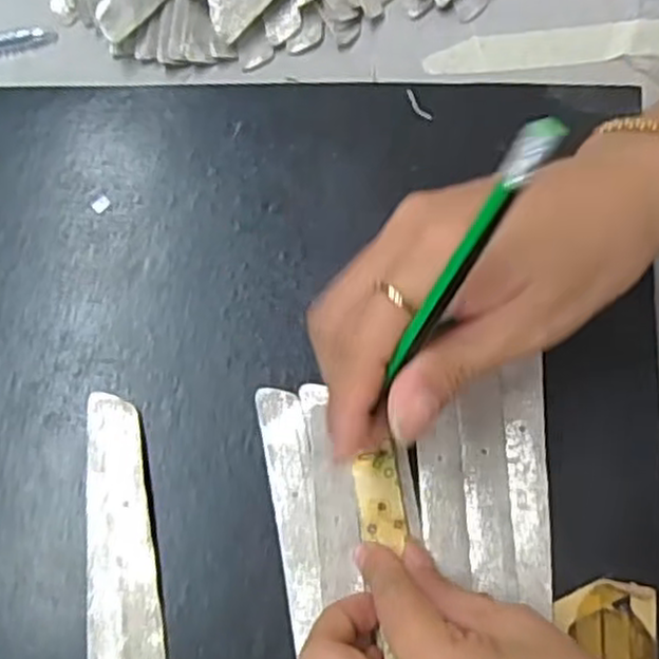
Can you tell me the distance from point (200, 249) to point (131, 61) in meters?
0.115

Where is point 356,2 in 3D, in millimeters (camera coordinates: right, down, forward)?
(13, -159, 393)

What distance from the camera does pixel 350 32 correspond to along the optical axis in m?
0.393

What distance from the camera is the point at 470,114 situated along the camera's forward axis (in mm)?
361

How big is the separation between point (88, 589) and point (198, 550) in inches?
1.83

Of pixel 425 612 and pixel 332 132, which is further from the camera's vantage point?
pixel 332 132

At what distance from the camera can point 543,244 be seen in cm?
24.4

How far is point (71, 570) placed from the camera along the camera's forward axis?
12.03 inches

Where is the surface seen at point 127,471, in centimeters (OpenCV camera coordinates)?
(-8.3, 5.9, 31.1)

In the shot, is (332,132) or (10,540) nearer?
(10,540)

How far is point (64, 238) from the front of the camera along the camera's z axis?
0.341 metres

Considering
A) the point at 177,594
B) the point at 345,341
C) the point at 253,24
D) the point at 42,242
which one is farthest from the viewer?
the point at 253,24

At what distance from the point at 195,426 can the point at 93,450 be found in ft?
0.142

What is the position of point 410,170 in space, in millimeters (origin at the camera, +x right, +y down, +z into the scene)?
(36, -71, 356)

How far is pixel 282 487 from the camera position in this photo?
0.311 m

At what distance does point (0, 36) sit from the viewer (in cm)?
38.4

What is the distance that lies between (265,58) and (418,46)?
0.249 feet

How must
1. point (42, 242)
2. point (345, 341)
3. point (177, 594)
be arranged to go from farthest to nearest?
point (42, 242) → point (177, 594) → point (345, 341)

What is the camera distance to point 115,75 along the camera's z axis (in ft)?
1.286

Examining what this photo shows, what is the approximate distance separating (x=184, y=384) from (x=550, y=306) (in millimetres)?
157

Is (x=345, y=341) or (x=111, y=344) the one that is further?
(x=111, y=344)

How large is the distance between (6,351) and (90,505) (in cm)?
7.7

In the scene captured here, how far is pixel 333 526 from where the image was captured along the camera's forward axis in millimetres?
308
